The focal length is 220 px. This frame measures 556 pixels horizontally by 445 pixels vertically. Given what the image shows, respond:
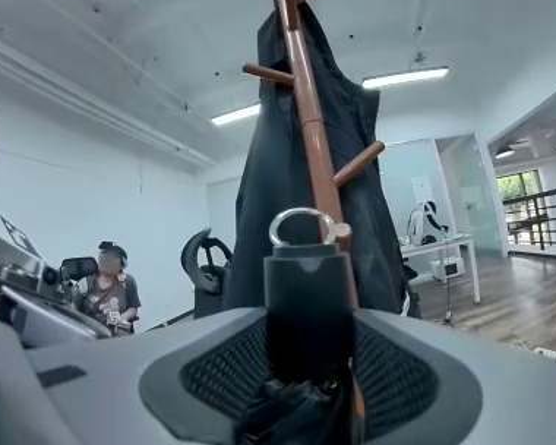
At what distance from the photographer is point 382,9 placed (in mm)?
1954

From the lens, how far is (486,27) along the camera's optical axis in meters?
1.61

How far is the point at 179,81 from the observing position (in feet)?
10.07

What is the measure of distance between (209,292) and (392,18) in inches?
147.37

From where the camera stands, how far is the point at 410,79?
90.84 inches

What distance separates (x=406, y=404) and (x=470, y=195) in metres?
4.85

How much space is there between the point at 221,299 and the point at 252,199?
0.30 metres

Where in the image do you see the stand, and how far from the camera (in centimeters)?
(307, 113), 28.3 centimeters

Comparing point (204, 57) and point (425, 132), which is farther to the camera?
point (425, 132)

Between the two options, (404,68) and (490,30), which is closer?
(490,30)

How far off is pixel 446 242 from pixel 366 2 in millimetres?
3156

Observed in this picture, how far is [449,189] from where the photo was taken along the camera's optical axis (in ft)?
10.93

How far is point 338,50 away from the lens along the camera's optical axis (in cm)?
271.9

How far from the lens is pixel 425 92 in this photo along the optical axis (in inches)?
118.43

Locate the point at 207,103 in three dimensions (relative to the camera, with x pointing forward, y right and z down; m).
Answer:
(3.650, -1.330, -2.100)

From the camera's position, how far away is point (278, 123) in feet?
1.10

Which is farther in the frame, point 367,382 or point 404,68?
point 404,68

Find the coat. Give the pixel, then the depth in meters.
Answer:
(288,173), 0.311 meters

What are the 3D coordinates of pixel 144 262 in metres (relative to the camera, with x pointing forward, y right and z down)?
(3.083, -1.964, 0.598)
